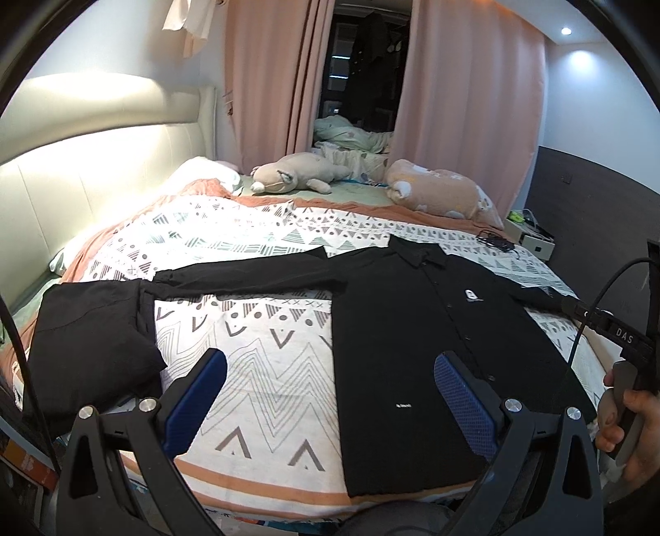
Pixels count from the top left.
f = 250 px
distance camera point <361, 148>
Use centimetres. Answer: 165.4 centimetres
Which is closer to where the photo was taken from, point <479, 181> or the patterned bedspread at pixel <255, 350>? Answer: the patterned bedspread at pixel <255, 350>
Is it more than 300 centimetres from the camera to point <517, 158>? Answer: no
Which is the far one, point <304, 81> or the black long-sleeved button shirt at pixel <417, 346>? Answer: point <304, 81>
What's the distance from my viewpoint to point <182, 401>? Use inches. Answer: 2.7 inches
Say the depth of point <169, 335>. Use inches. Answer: 13.6 inches
